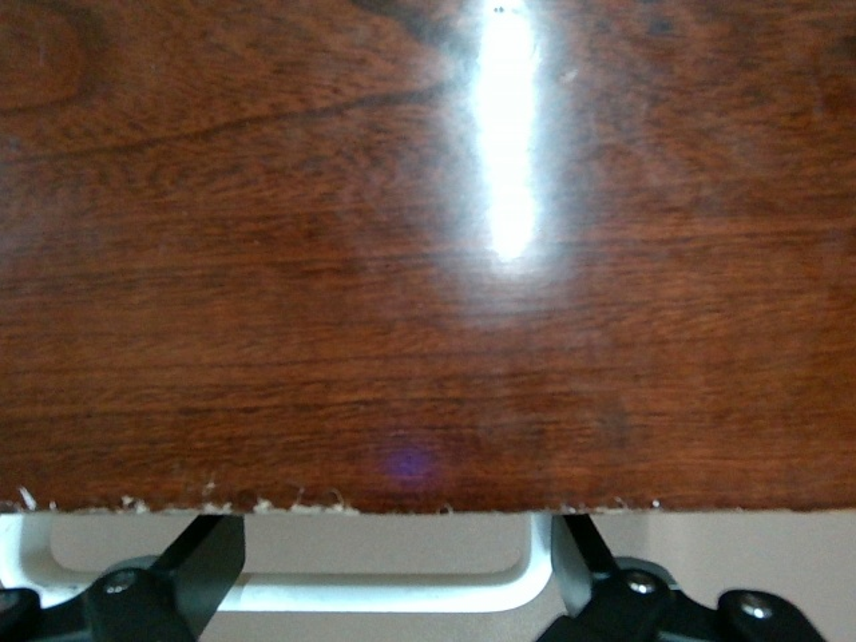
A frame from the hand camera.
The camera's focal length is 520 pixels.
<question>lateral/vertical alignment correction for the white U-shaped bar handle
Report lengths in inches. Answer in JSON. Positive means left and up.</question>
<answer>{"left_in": 4.3, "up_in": -0.3}</answer>
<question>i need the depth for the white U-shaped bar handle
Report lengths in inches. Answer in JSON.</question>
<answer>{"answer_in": 6.1}</answer>
